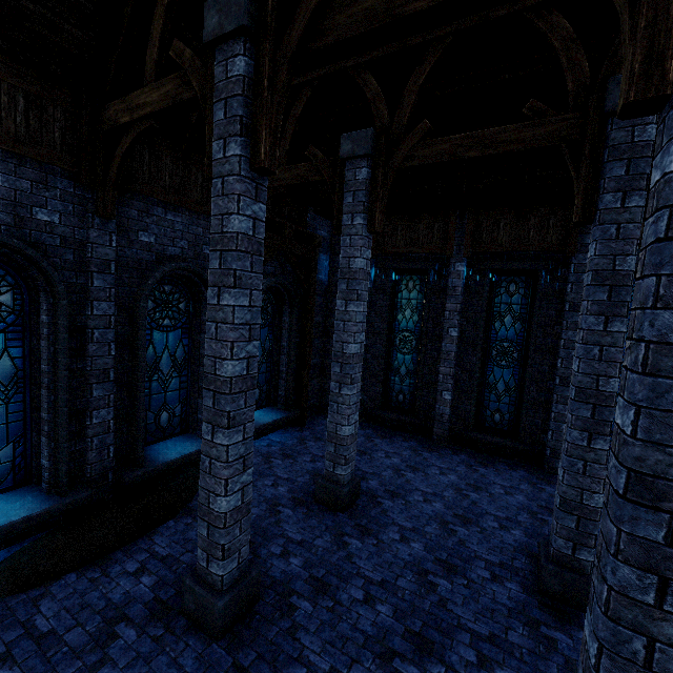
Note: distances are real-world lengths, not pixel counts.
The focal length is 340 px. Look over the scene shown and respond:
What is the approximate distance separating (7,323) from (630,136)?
9261 mm

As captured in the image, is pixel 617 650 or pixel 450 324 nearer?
pixel 617 650

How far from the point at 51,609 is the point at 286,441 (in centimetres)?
608

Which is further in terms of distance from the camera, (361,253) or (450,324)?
(450,324)

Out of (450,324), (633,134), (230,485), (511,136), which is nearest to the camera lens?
(230,485)

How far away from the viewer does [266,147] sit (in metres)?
3.62

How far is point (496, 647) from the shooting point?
4176 millimetres

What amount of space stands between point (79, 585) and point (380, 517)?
4.82m

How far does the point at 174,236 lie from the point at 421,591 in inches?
304

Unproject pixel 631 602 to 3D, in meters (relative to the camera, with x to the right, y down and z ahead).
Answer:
(1.87, 1.69, 2.14)

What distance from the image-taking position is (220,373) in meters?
3.89

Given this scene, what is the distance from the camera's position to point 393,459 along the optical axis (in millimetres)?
9250

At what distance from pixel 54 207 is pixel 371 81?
19.3 ft

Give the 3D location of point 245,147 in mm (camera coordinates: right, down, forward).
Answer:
(-994, -2062, 3676)

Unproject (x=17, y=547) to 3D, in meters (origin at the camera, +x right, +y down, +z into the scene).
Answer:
(-4.95, 3.27, 5.22)

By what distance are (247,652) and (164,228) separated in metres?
6.98

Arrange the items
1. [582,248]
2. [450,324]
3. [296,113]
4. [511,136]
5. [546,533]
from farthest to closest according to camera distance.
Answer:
1. [450,324]
2. [582,248]
3. [296,113]
4. [546,533]
5. [511,136]

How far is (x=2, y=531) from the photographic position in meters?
4.83

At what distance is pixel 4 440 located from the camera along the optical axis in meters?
5.34

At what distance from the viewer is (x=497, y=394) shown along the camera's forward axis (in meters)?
10.0

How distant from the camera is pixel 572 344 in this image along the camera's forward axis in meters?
8.64

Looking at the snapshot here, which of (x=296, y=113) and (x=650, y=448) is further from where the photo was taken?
(x=296, y=113)

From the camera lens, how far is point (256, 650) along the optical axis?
3.94 m
